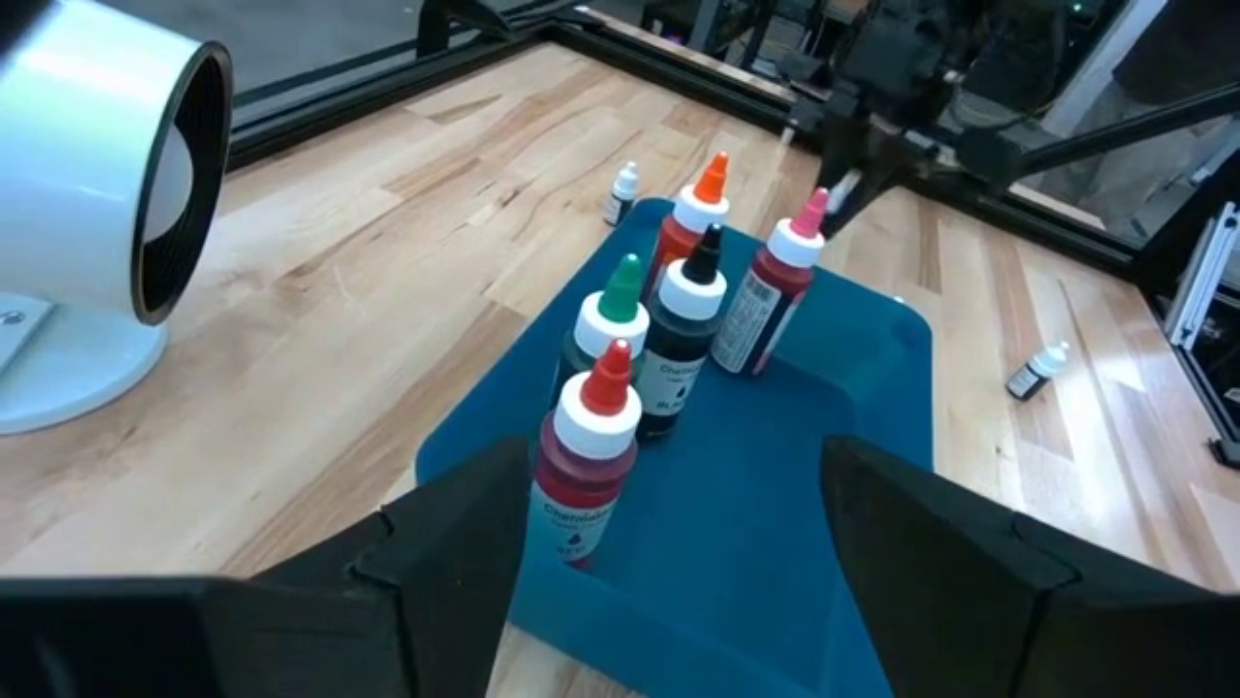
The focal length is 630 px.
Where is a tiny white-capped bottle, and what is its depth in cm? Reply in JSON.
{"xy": [1043, 367], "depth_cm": 44.3}
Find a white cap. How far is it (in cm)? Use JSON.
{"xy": [595, 435], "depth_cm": 19.5}
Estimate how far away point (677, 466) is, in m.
0.323
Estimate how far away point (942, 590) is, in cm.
7.2
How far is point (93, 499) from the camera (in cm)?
23.7
